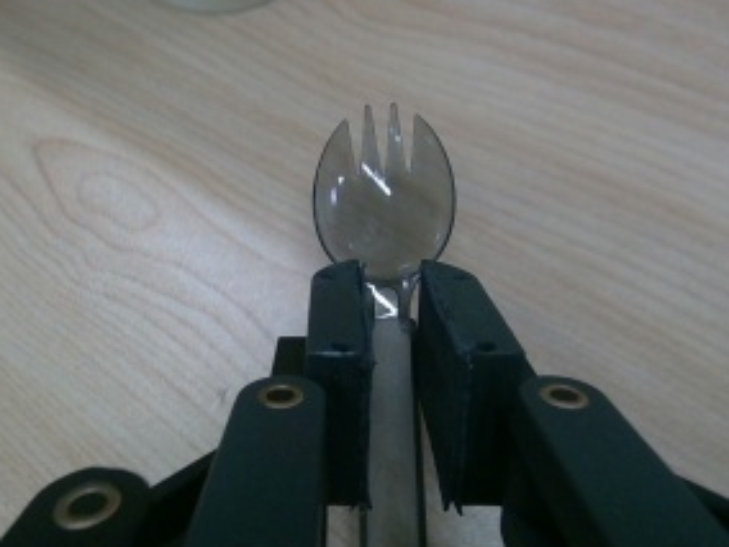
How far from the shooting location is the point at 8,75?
164 millimetres

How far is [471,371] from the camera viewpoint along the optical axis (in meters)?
0.075

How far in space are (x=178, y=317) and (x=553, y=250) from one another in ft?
0.294

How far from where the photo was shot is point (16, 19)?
17.6 cm

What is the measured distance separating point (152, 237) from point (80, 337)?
29 mm

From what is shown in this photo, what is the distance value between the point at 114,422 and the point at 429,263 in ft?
0.241

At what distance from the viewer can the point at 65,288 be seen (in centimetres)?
13.0

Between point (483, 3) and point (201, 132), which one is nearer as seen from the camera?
point (201, 132)

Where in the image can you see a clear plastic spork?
(383, 201)

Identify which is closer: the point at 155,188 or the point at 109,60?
the point at 155,188

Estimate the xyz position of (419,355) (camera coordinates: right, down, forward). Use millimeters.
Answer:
(9, 14, 95)

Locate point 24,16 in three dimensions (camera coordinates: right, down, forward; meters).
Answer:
(-0.111, -0.084, 0.177)

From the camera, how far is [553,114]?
15.7cm

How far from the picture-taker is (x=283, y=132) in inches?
6.01

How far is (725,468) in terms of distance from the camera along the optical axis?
0.368 feet

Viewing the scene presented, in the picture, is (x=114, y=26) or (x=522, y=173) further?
(x=114, y=26)

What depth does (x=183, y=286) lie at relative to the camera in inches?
5.12

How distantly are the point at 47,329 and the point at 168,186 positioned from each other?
0.046m
